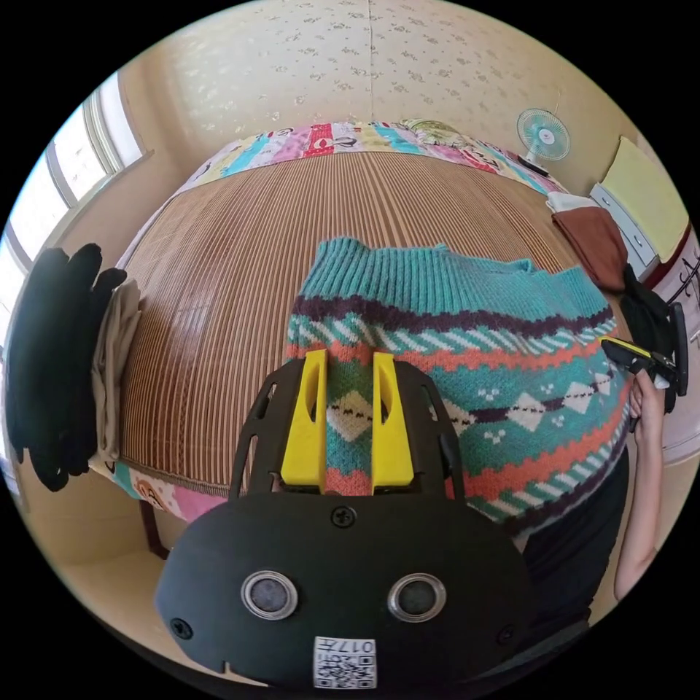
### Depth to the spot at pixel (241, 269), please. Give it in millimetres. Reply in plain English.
The spot at pixel (241, 269) appears at a camera distance of 301 millimetres.

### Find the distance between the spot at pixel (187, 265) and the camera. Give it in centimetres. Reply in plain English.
Along the camera's viewing axis, the spot at pixel (187, 265) is 31.8 centimetres out.

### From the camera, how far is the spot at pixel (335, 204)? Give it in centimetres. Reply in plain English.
In this image, the depth of the spot at pixel (335, 204) is roughly 36.5 centimetres.

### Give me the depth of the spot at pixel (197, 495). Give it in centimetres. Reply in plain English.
In camera coordinates, the spot at pixel (197, 495) has a depth of 17.7 centimetres.

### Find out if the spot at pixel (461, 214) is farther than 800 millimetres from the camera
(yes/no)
No.

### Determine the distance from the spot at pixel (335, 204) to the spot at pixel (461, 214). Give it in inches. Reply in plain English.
Straight-line distance, the spot at pixel (335, 204) to the spot at pixel (461, 214): 10.9 inches.

